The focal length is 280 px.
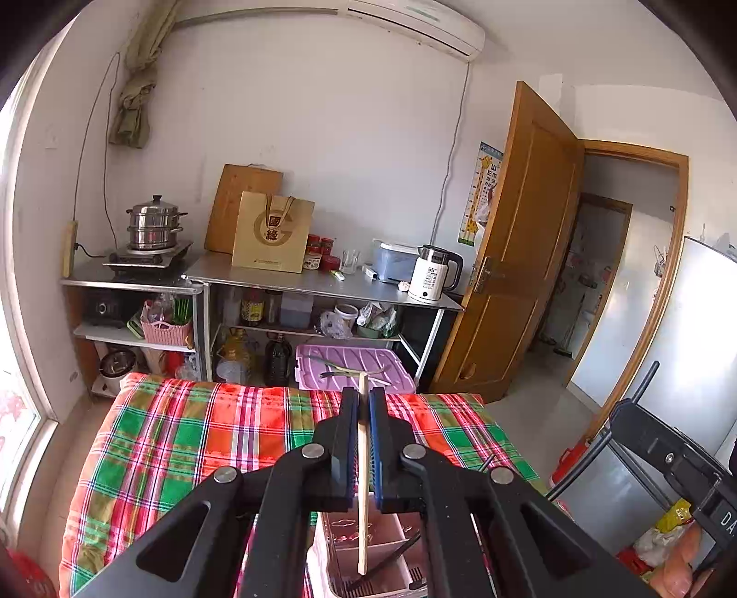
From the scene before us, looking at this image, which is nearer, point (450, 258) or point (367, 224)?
point (450, 258)

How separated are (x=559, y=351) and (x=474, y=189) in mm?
2859

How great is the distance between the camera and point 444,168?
4.659ft

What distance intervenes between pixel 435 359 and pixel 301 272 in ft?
2.680

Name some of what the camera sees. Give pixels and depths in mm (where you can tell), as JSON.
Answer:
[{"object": "pale wooden chopstick", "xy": [364, 482]}, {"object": "plaid tablecloth", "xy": [184, 441], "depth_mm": 341}, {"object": "dark utensil", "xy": [392, 559], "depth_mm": 193}]

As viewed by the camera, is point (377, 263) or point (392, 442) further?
point (377, 263)

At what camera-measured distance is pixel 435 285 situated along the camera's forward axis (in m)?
1.191

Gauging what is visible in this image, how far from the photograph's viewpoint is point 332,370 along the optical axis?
50.76 inches

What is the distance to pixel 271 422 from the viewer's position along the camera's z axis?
43.8cm

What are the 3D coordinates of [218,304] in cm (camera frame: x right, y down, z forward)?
(-70.7, -8.4, 123.6)

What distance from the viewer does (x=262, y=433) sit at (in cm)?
41.3

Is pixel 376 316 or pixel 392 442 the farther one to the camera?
pixel 376 316

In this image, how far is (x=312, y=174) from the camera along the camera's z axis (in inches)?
50.05

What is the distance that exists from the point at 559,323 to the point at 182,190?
410.9cm

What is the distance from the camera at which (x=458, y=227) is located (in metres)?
1.611

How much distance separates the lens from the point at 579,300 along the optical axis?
310.2 centimetres

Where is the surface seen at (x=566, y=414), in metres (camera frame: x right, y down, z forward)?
(1.767, 0.811, 1.932)

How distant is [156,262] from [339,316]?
36.65 inches
